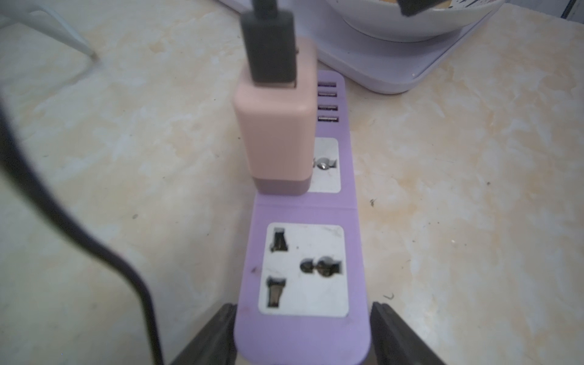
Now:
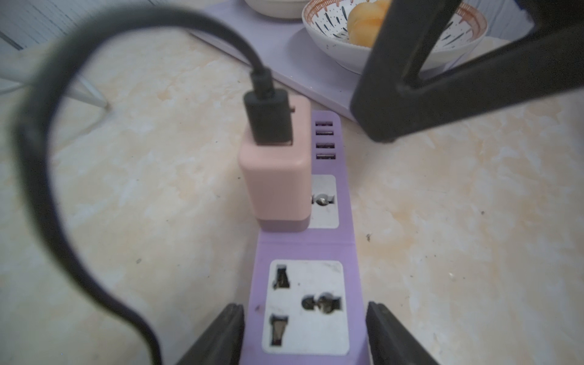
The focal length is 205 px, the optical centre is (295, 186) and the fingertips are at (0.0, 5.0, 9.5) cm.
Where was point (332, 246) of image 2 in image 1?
[333, 210]
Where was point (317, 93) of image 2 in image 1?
[322, 51]
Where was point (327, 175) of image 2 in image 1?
[329, 138]
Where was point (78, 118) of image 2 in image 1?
[63, 67]
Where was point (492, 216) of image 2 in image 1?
[498, 187]
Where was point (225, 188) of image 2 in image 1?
[224, 147]
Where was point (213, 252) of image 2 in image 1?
[212, 210]
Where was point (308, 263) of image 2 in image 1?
[307, 227]
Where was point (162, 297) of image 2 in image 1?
[160, 251]
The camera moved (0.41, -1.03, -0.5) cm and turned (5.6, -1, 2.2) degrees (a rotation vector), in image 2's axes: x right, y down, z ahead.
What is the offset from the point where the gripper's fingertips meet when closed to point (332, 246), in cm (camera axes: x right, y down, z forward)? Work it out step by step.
In image 1: (333, 210)
Lens distortion: small, but non-square pixels can throw off triangulation
Depth by eye ≈ 9.0 cm
Right of the camera ≈ 1.7 cm
Down from the camera ≈ 2.5 cm
Offset = (right, down, depth) − fingertips = (1.7, 2.5, 9.0) − (0.0, 5.0, 9.5) = (1.7, -2.5, -0.5) cm
Is that point where the fingertips would close? no
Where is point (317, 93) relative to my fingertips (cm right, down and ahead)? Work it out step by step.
In image 1: (322, 51)
Lens distortion: small, but non-square pixels can throw off triangulation
Depth by eye ≈ 19.6 cm
Right of the camera ≈ 2.1 cm
Down from the camera ≈ -8.4 cm
Offset = (right, down, depth) − fingertips = (2.1, -8.4, 19.6) − (0.0, 5.0, 9.5) = (2.1, -13.4, 10.1) cm
Is that point where the fingertips would close? no
